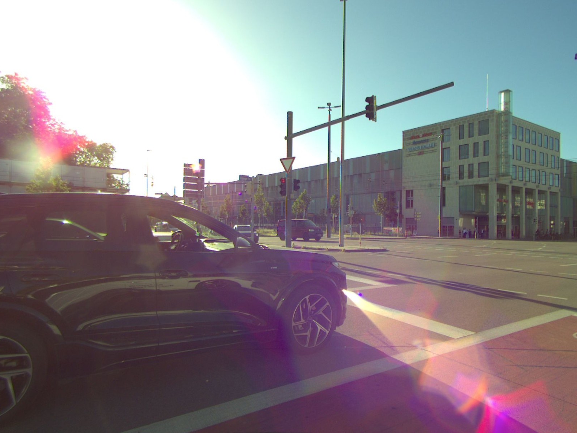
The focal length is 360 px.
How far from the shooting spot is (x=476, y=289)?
7895mm

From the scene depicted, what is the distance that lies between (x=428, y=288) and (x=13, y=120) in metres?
60.9

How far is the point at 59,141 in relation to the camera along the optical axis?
5856cm

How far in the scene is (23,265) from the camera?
2.55 meters

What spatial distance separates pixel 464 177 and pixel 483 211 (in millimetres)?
8906

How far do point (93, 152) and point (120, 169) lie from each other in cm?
1711

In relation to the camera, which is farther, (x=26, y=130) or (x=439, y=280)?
(x=26, y=130)

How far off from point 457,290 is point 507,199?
2658 inches

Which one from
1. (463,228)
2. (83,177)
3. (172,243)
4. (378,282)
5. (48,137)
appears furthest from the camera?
(463,228)

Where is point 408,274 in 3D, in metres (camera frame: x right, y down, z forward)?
(3.22, 1.50, 9.76)

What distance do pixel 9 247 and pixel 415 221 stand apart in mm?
75122

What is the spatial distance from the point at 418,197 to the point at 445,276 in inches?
2606

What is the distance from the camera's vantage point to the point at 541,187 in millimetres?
72921

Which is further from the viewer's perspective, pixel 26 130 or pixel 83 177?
pixel 26 130

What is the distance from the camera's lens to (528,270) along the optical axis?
11098mm

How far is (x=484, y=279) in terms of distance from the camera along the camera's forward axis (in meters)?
9.16

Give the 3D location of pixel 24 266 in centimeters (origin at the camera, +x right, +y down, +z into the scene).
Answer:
(-196, 36, 254)

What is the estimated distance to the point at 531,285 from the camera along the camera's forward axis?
8529mm

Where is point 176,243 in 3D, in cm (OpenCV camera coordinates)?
(-150, 35, 469)

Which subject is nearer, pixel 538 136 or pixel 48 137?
pixel 48 137

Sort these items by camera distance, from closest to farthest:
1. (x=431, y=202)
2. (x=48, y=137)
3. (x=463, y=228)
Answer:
(x=48, y=137) → (x=463, y=228) → (x=431, y=202)

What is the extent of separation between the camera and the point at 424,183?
71233mm

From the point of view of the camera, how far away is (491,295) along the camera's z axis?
7.31 metres
